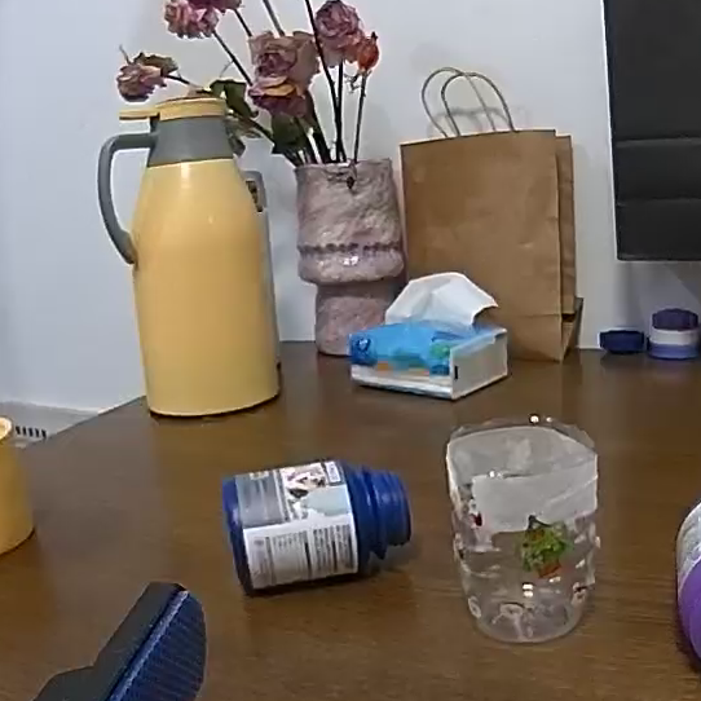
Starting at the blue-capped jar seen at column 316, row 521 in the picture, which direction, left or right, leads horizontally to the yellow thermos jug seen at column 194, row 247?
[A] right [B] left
[B] left
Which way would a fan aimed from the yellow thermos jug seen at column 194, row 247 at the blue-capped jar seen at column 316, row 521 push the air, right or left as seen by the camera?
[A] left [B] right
[B] right
